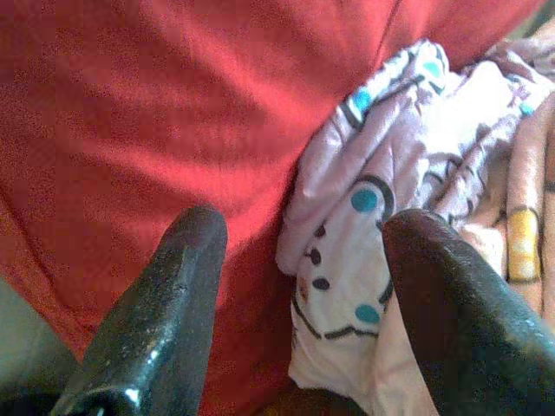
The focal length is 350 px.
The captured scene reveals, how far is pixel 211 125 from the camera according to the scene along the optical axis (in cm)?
18.4

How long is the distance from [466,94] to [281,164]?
24.1 centimetres

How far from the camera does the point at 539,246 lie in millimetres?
294

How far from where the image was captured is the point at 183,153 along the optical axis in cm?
18.6

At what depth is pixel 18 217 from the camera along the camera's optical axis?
179 millimetres

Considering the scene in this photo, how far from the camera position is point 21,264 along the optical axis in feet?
0.70

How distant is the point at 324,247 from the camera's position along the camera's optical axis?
14.95 inches

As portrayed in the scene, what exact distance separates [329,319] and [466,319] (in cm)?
34.6

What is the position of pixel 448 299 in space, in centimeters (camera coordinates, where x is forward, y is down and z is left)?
(6.8, 1.8, -3.3)

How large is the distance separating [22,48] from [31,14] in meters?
0.01

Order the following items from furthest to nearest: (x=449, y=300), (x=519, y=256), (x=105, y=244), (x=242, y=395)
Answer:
(x=242, y=395) > (x=519, y=256) > (x=105, y=244) > (x=449, y=300)

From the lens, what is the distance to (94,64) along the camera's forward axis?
0.413ft

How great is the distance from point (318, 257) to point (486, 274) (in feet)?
1.06

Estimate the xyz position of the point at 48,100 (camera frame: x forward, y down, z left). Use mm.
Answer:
(131, -41, 88)

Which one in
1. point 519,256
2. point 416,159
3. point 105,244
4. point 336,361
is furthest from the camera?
point 336,361

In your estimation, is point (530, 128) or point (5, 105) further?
point (530, 128)

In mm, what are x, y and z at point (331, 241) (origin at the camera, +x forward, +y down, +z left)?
(373, 36, -56)

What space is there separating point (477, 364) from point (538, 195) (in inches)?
12.64

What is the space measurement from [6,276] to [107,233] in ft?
0.30

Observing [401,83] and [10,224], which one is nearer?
[10,224]

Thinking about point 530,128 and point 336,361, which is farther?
point 336,361

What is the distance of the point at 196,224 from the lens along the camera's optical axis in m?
0.09

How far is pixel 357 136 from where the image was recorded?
358 millimetres
